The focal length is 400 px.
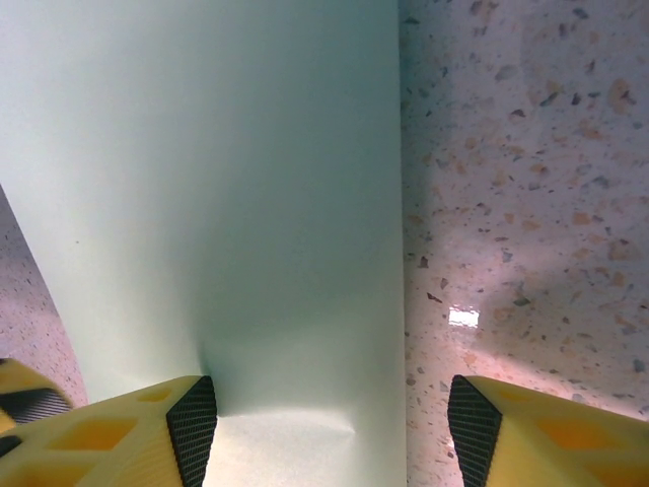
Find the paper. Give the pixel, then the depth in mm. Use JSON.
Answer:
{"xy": [204, 204], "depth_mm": 95}

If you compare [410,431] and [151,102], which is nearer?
[151,102]

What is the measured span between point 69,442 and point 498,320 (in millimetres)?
92

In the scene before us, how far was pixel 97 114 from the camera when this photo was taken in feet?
0.302

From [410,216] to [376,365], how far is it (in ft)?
0.133

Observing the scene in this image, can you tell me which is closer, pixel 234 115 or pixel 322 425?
pixel 234 115

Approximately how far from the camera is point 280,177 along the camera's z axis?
0.295 ft

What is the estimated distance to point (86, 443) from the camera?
0.069 meters

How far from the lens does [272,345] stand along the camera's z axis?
0.103 m

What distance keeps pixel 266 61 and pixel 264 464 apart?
10.7 centimetres

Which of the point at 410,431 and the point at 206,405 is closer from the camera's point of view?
the point at 206,405

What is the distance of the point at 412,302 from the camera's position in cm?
10.8

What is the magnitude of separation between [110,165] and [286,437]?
86 mm

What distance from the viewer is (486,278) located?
0.095 meters

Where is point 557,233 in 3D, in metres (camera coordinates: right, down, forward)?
(0.049, -0.003, 0.083)

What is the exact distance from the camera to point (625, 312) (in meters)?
0.082

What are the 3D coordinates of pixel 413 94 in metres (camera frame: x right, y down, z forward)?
(0.019, -0.034, 0.087)

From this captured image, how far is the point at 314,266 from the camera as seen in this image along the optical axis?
96mm
